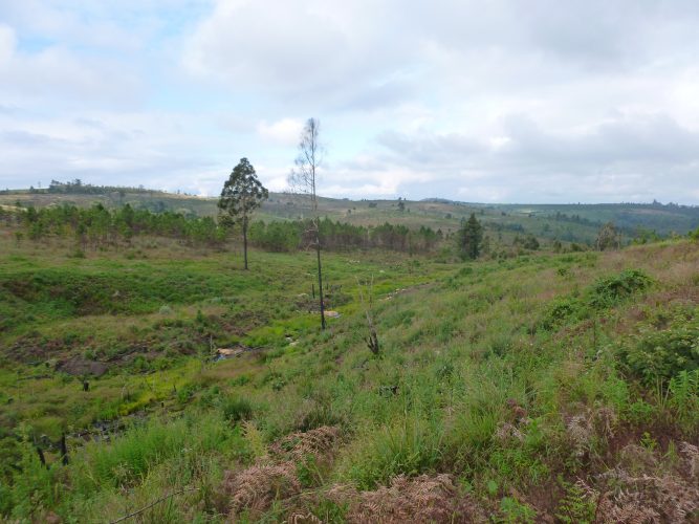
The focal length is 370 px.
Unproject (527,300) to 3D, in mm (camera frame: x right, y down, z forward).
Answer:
(5777, 1240, 11875)

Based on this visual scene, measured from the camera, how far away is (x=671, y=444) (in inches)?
122

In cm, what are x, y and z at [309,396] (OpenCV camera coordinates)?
(-83, 282, 767)

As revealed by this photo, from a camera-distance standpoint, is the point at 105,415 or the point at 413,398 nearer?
the point at 413,398

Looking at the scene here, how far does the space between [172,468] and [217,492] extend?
107 cm

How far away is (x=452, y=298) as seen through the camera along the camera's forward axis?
55.1 ft

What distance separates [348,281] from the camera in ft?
144

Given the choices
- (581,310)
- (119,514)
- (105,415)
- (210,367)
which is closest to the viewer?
(119,514)

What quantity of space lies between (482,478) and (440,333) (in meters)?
8.36

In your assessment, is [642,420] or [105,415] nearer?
[642,420]

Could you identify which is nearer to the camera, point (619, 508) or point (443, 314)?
point (619, 508)

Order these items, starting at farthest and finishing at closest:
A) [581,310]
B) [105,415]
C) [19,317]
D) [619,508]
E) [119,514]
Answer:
[19,317], [105,415], [581,310], [119,514], [619,508]

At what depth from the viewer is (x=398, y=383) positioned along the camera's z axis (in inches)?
279

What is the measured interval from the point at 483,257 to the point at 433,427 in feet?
221

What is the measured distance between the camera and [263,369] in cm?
1631

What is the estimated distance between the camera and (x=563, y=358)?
5.96 m

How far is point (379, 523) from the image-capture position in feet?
9.04

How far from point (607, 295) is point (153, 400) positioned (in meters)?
15.8

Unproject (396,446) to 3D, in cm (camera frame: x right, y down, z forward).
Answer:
(48, 186, 369)

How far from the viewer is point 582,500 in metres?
2.73

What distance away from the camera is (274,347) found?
20.6 m

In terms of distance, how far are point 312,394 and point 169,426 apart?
9.19 feet

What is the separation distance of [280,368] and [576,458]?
1323 cm
